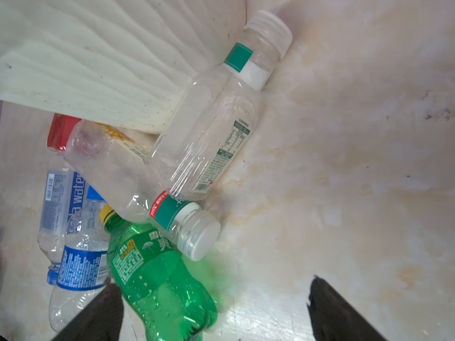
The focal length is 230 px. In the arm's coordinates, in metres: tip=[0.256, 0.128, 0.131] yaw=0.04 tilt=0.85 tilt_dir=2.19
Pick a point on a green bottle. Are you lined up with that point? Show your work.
Green bottle: pixel (172, 304)
Going straight down, the gripper lands at: (295, 256)
Error right in the picture ≈ -0.094 m
Error up in the picture ≈ -0.039 m
Picture right, in the arm's axes = (cos(yaw), sin(yaw)) = (cos(0.04), sin(0.04)) = (0.999, 0.040)
Picture up, in the arm's axes = (-sin(yaw), cos(yaw)) = (-0.040, 0.999)
Move = error right × picture right + error up × picture up = -0.094 × (0.999, 0.040) + (-0.039) × (-0.040, 0.999) = (-0.092, -0.043) m
Goal = tip + move = (0.256, 0.128) + (-0.092, -0.043) = (0.164, 0.085) m
Distance to move = √((-0.092)² + (-0.043)²) = 0.102 m
Lined up (within 0.02 m)? 0.102 ≥ 0.02, so no
